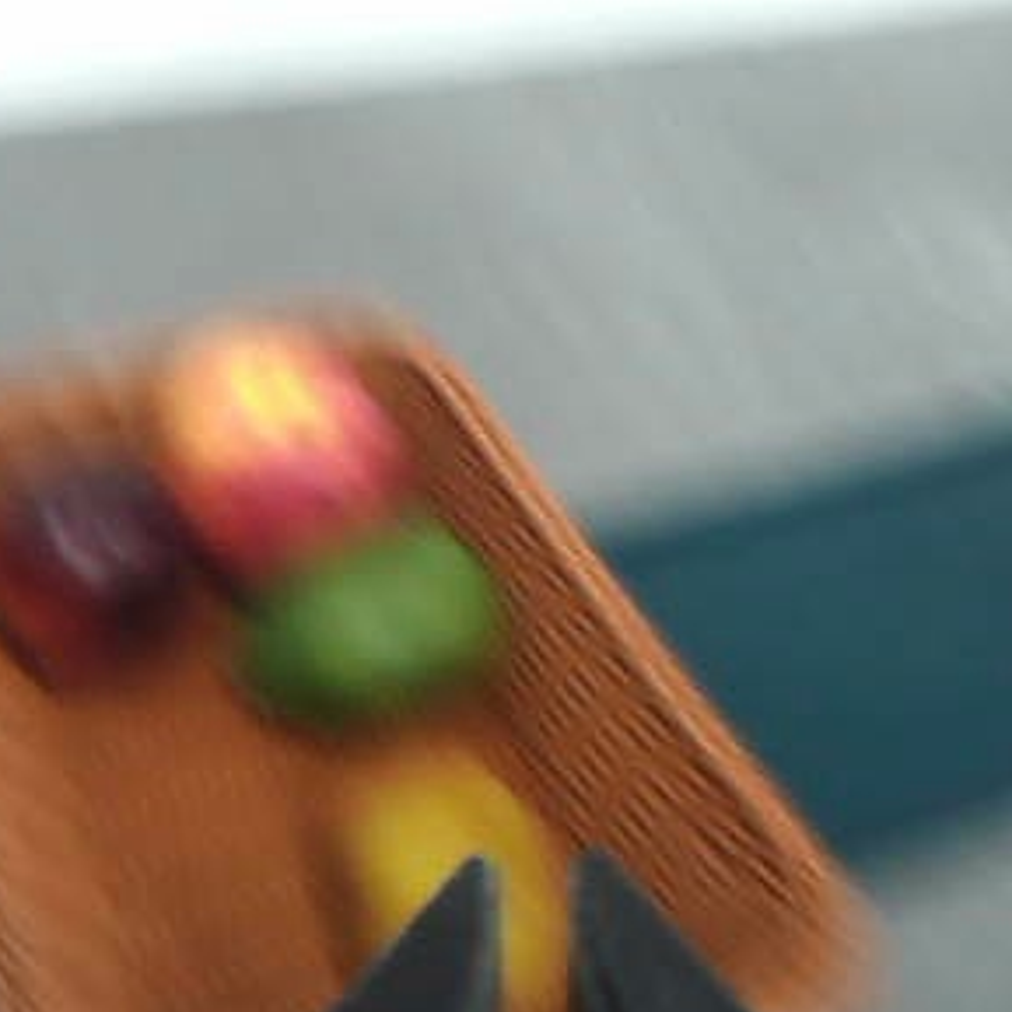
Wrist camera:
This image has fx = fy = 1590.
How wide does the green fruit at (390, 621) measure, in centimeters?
about 4.8 centimeters
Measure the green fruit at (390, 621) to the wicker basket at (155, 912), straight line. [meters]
about 0.102 meters
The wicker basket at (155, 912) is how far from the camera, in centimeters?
about 43.3 centimeters
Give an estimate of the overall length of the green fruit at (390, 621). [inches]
about 3.0 inches
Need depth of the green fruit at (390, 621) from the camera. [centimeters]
about 45.7 centimeters
